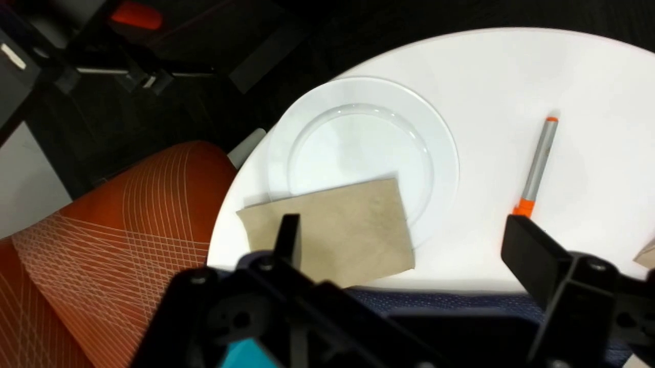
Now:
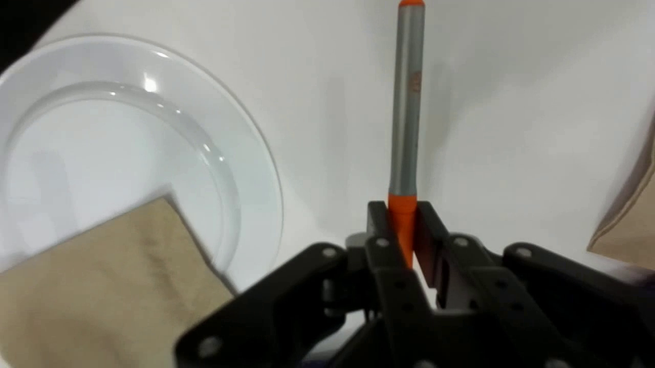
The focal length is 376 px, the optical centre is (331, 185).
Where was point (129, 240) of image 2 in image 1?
[362, 198]
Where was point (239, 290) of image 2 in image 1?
[414, 243]
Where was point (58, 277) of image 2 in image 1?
[309, 211]
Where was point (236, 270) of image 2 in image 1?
[416, 229]
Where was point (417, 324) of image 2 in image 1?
on the gripper
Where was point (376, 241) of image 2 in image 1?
on the gripper
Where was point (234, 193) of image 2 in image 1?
[433, 183]
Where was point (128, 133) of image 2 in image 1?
[382, 137]
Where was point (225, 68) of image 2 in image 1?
[452, 113]
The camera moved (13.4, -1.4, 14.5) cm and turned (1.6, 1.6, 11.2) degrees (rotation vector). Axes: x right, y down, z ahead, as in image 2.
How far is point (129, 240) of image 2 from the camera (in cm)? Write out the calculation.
Same point in image 1: (362, 198)
Lens distortion: small
Corrected for the turn = (362, 198) rotated by (-1.6, -1.6, -11.2) degrees = (354, 203)
Parallax in x = 354 - 129 = 225 px
Pixels from centre = 354 - 331 = 23 px
Depth = (focal length · move right - pixels from centre · move ahead) / parallax = (376 · 13.4 - 23 · 14.5) / 225 = (5038.4 - 333.5) / 225 = 4704.9 / 225 = 20.9 cm
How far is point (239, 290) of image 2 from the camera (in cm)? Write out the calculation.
Same point in image 1: (414, 243)
Lens distortion: small
Corrected for the turn = (414, 243) rotated by (-1.6, -1.6, -11.2) degrees = (414, 237)
Parallax in x = 414 - 239 = 175 px
Pixels from centre = 414 - 331 = 83 px
Depth = (focal length · move right - pixels from centre · move ahead) / parallax = (376 · 13.4 - 83 · 14.5) / 175 = (5038.4 - 1203.5) / 175 = 3834.9 / 175 = 21.9 cm
